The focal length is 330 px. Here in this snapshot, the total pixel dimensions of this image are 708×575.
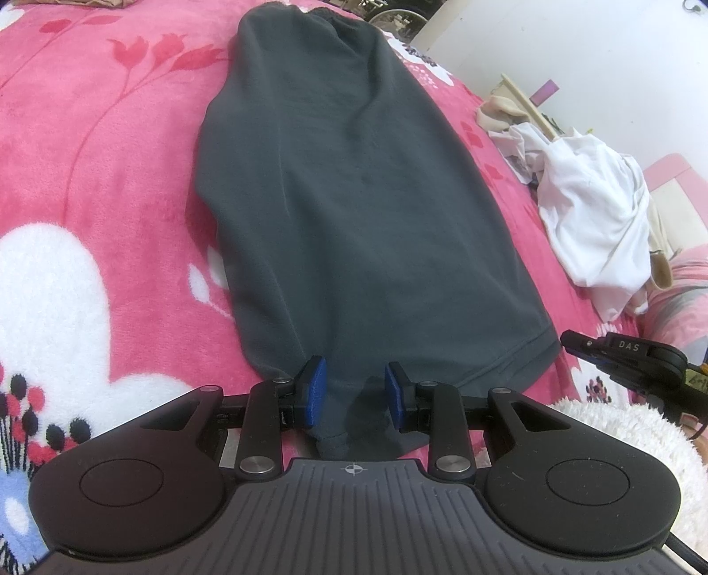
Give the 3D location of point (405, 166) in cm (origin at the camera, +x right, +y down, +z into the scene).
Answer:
(4.3, -10.6, 25.9)

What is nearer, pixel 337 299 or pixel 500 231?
pixel 337 299

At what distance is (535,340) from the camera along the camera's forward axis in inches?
10.17

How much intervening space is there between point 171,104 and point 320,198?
14.2 centimetres

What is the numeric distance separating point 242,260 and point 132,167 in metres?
0.096

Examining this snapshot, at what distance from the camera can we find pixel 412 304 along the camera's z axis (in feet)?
0.626

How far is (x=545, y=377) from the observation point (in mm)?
277

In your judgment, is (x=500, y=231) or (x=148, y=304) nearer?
(x=148, y=304)

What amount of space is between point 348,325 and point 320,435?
0.055 meters

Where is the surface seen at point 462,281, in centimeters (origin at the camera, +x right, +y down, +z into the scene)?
(7.7, -0.8, 22.9)

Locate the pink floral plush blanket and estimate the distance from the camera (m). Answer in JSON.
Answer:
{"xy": [110, 155], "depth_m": 0.144}

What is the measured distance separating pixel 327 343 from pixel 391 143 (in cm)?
19.2

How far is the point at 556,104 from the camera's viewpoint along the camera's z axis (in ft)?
3.841

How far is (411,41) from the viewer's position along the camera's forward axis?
144.5 centimetres

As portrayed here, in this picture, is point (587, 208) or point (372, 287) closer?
point (372, 287)

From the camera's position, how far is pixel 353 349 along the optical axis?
16.1 cm

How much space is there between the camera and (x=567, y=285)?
1.401 ft

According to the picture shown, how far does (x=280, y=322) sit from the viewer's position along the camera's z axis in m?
0.145
